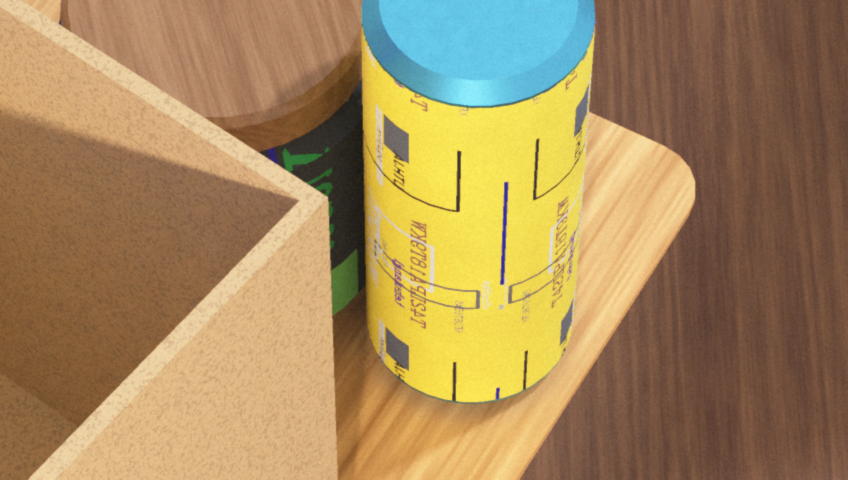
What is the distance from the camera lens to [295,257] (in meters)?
0.690

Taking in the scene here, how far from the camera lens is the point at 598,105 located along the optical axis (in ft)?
6.049

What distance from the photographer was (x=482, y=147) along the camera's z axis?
76.3cm

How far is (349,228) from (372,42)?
0.093 metres

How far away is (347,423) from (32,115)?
15.1cm

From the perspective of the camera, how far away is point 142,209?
0.738 meters

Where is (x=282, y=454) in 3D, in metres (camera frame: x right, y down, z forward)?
(-0.031, 0.047, 0.743)

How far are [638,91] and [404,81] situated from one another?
1104 mm

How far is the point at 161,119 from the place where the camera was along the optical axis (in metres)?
0.702

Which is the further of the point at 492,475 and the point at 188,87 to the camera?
the point at 492,475

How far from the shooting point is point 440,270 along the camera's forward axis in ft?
2.645

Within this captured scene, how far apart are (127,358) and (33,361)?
0.048 metres

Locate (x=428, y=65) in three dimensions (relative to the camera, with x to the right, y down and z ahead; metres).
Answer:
(0.001, -0.039, 0.751)

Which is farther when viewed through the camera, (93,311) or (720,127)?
(720,127)

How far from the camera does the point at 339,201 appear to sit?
828 millimetres

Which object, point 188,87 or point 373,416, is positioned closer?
point 188,87

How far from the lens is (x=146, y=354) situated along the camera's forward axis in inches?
31.16
